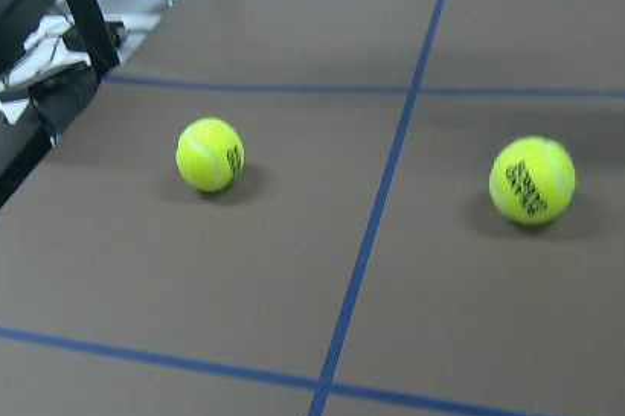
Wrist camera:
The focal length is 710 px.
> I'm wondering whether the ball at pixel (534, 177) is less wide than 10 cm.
Yes.
